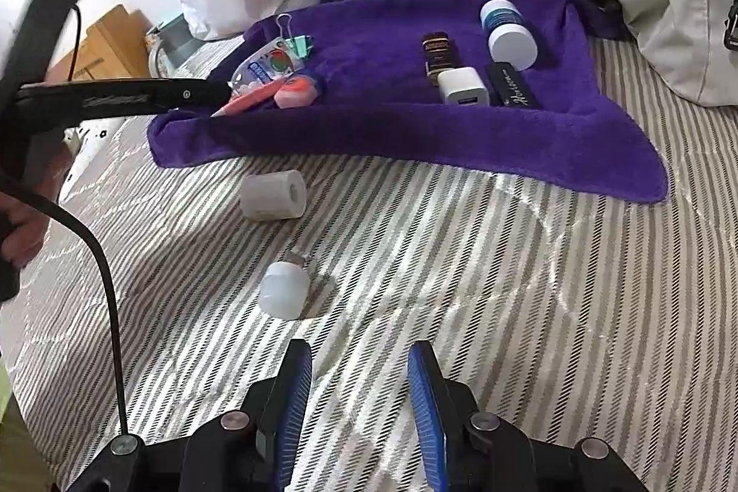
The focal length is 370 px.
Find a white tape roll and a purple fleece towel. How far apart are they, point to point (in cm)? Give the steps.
White tape roll: pixel (266, 198), depth ≈ 20.7 cm
Purple fleece towel: pixel (380, 105), depth ≈ 20.0 cm
Offset across the image ≈ 8.4 cm
Depth offset = 20.7 - 20.0 = 0.7 cm
Total distance = √(offset across the image² + depth offset²) = √(8.4² + 0.7²) = 8.4 cm
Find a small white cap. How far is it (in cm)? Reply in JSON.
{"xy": [510, 43], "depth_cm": 21.9}
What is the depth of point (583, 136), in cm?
15.5
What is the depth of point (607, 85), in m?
0.21
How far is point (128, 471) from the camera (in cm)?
5.5
